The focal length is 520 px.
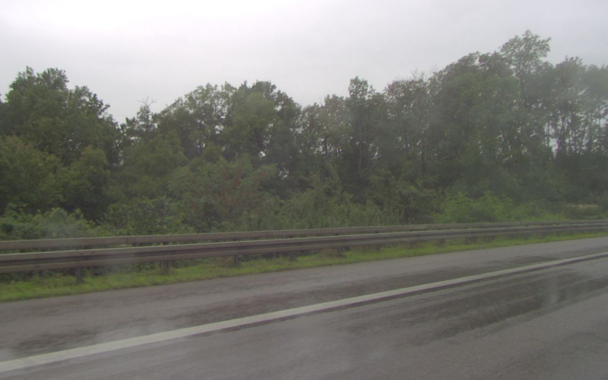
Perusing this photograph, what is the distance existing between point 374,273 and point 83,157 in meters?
44.9

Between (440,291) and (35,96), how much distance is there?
6438cm

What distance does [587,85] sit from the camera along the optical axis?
3372 inches

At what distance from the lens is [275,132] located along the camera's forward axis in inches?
2924

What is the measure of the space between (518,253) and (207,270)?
10.6 m

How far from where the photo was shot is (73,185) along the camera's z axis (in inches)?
1912

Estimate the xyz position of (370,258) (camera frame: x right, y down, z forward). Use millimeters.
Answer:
(1777, 1827, 14953)

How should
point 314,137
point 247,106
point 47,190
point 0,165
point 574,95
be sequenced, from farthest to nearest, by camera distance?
point 574,95 → point 247,106 → point 314,137 → point 47,190 → point 0,165

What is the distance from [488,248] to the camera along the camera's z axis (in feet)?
64.9

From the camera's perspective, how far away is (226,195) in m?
19.8

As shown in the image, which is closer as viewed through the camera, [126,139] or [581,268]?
[581,268]

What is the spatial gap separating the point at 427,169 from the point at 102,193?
3925 cm

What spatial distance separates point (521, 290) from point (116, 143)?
7068 centimetres

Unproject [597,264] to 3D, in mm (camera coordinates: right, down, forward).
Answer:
(7413, 1862, 14747)

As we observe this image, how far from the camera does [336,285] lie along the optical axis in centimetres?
985

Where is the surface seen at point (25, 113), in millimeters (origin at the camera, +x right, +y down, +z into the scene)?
(-35443, -9481, 61895)

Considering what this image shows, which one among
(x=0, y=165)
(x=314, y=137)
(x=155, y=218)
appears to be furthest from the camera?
(x=314, y=137)

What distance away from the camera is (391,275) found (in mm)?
11380

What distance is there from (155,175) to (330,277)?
135ft

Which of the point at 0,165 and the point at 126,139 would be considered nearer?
the point at 0,165

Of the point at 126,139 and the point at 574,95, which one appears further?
the point at 574,95

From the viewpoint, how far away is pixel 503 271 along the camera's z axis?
1275 cm

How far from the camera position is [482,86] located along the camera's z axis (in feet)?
210
